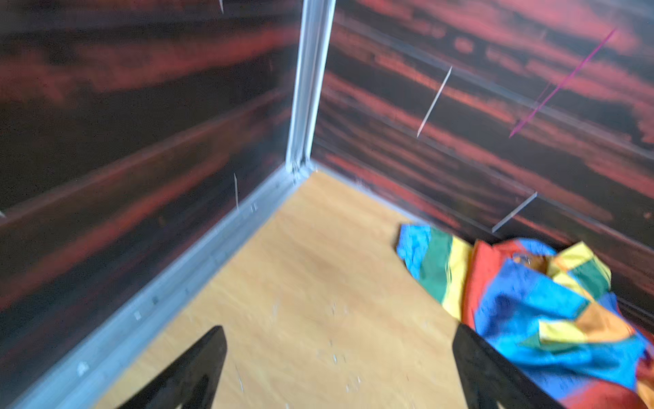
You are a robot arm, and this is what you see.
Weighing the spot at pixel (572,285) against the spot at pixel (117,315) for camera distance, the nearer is the spot at pixel (117,315).
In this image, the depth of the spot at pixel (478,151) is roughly 37.7 cm.
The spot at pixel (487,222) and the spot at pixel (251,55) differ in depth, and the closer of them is the spot at pixel (251,55).
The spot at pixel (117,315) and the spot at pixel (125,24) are 31.8 cm apart.
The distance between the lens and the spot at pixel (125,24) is 17.6 cm.
